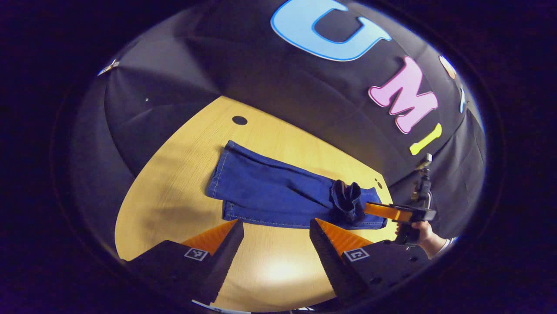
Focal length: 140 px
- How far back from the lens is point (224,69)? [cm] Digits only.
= 33.9
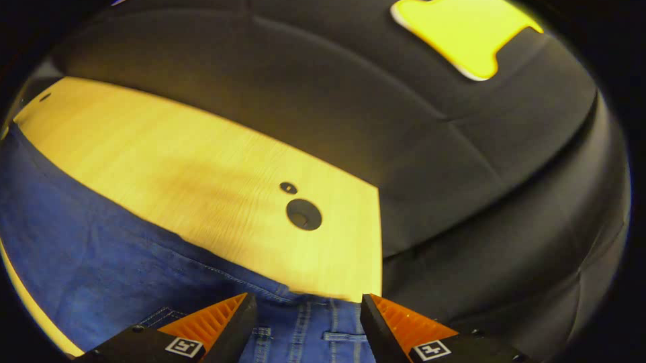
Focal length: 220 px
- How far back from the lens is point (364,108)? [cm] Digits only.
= 28.4
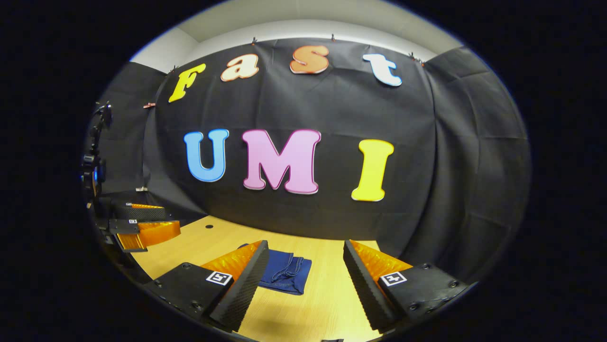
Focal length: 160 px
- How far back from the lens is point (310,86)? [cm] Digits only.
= 59.2
